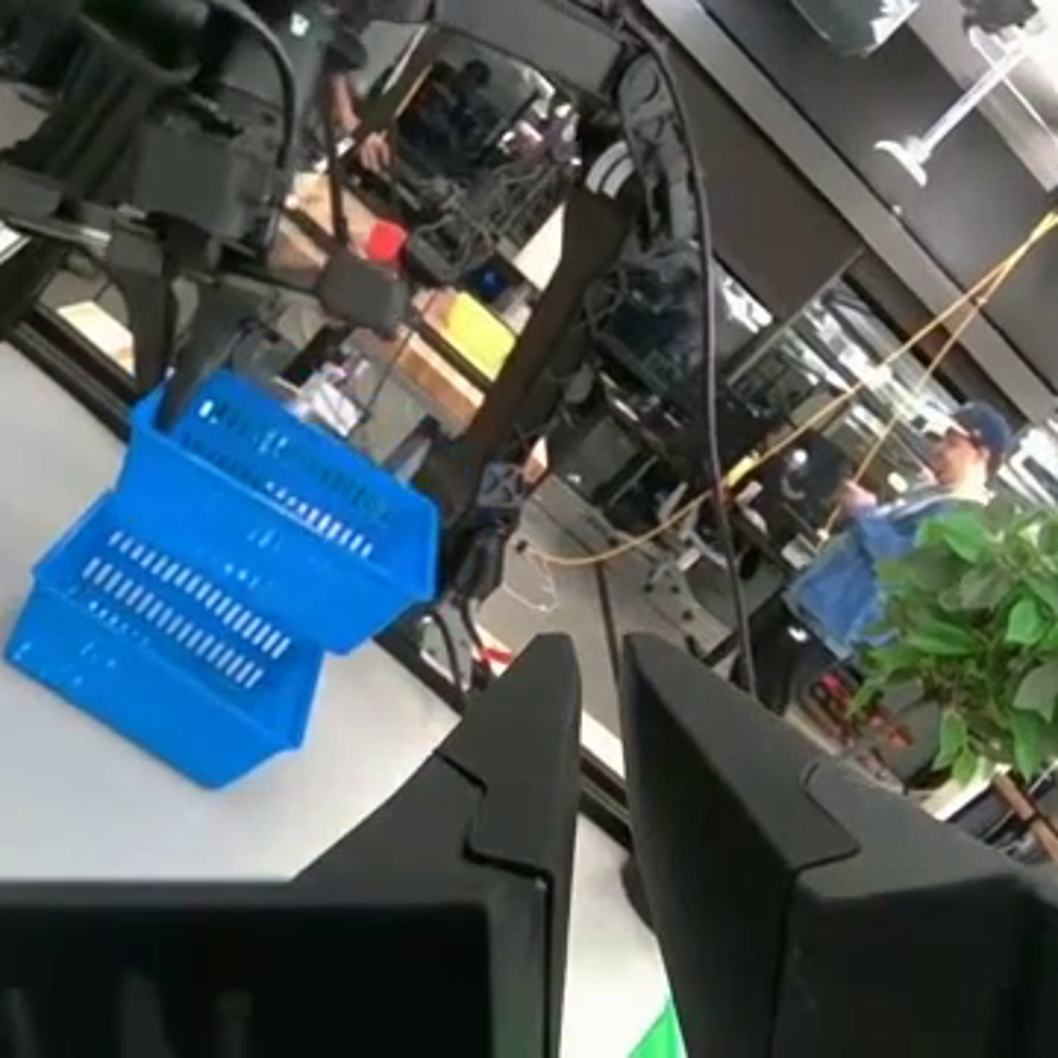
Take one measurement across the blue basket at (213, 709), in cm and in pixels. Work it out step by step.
Physical span ≈ 14.9 cm
Edges: (39, 564), (294, 748)
Span in the image = √((294 − 39)² + (748 − 564)²) = 314 px
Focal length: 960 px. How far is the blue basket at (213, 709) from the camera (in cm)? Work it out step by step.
Distance from the camera = focal length × physical span ÷ span in the image = 960 × 14.9 ÷ 314 = 45.6 cm
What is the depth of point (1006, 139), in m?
4.050
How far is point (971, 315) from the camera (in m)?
4.249
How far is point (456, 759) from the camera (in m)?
0.074
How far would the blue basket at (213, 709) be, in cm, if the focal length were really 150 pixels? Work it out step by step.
Distance from the camera = focal length × physical span ÷ span in the image = 150 × 14.9 ÷ 314 = 7.1 cm
